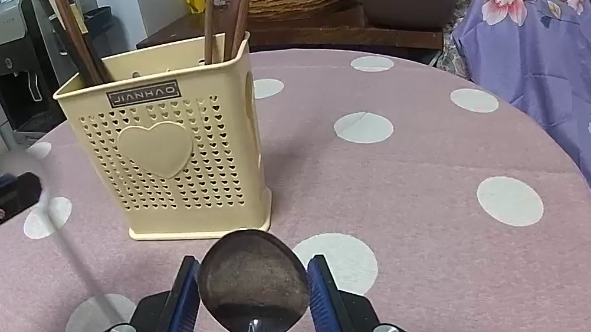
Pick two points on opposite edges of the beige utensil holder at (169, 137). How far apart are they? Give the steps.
True size ≈ 16.8 cm
Edge pixels: (148, 48), (178, 239)
Size in the image = √((178 - 148)² + (239 - 48)²) = 193 px
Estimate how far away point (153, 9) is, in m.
0.994
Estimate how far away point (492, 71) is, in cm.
60.1
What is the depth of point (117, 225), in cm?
34.8
